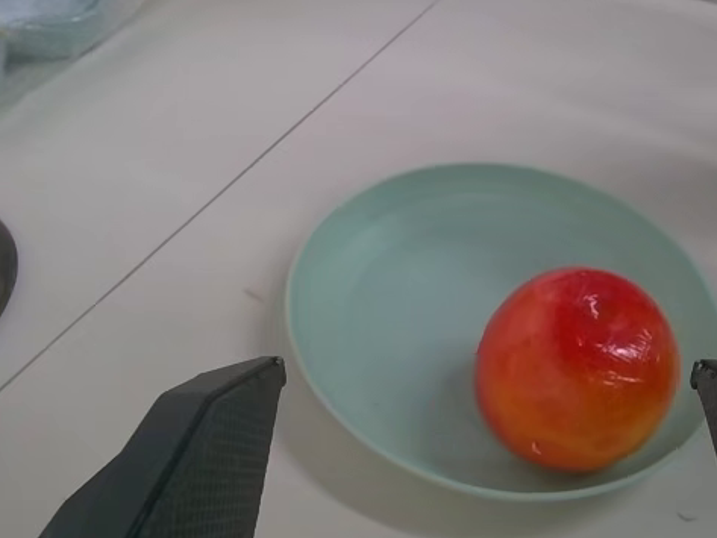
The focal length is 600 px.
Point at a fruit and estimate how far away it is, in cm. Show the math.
Location: (575, 369)
Edges: (503, 442), (649, 296)
Apparent span = sqrt((649 - 503)**2 + (442 - 296)**2) = 206 px
True span ~ 7.4 cm
Depth = focal length * true span / apparent span = 600 * 7.4 / 206 = 21.6 cm
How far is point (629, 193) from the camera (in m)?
0.349
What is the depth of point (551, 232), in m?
0.311
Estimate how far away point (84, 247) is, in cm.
29.6
